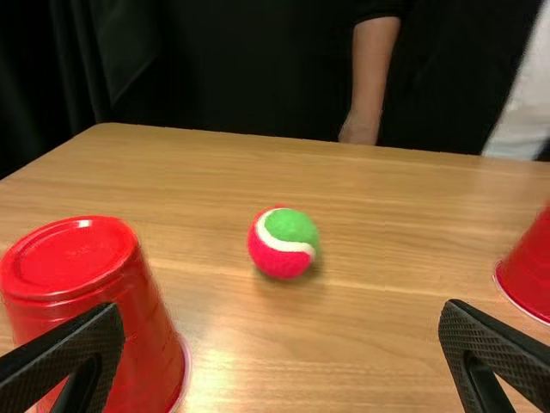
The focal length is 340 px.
- nearest to cam (the ball|the red cup @ (x=75, y=264)): the red cup
- direct distance the red cup @ (x=75, y=264)–the ball @ (x=284, y=236): 16cm
- the ball grip opening: 6cm
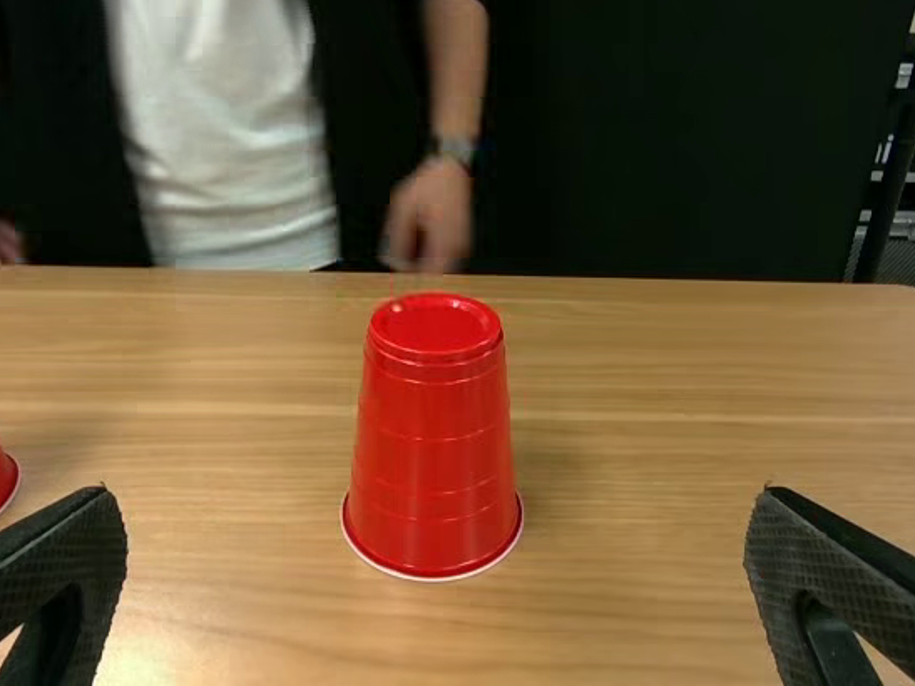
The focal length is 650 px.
- the red cup @ (x=430, y=506) grip opening: 7cm
